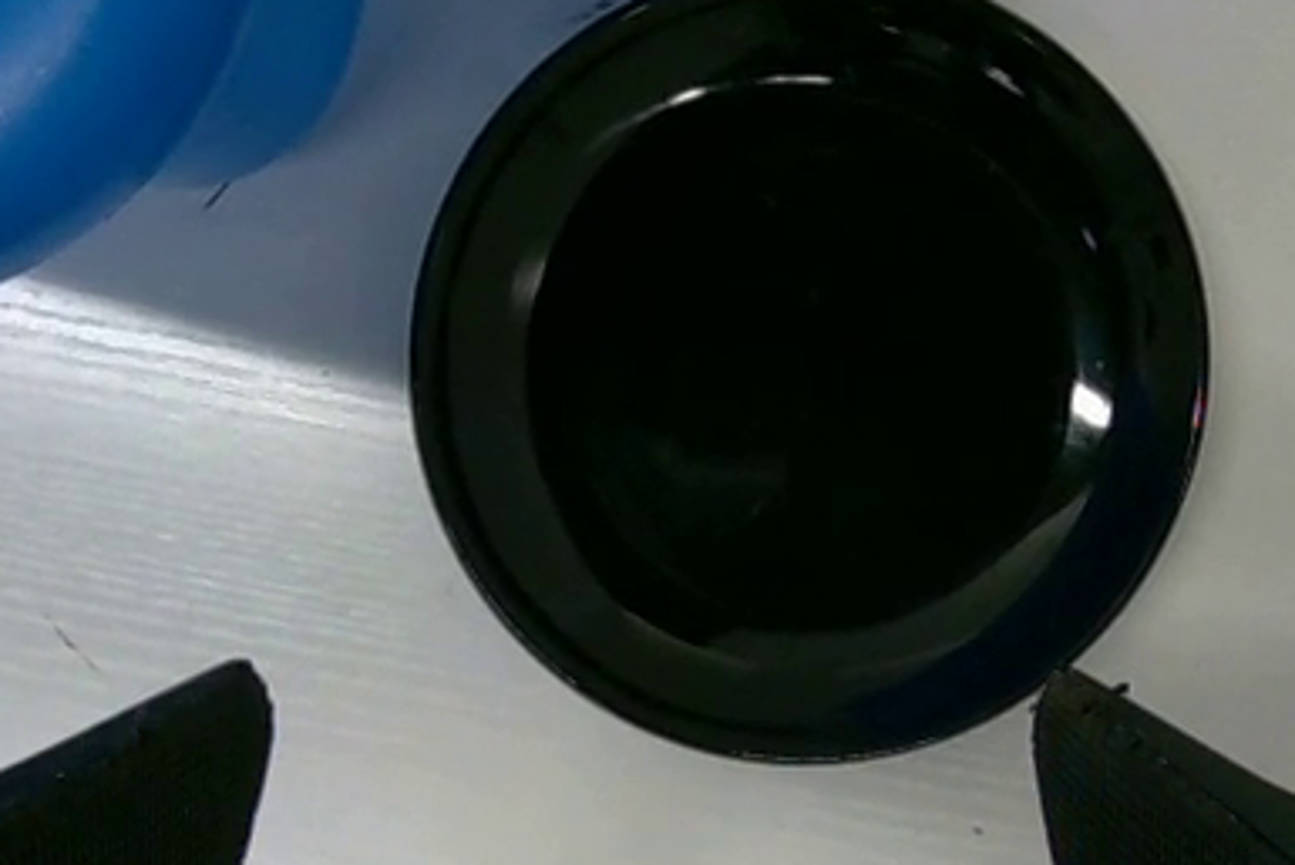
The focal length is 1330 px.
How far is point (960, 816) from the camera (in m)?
0.274
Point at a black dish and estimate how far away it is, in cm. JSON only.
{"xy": [815, 318], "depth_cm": 25.7}
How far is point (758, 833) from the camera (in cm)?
27.4
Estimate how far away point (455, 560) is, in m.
0.270
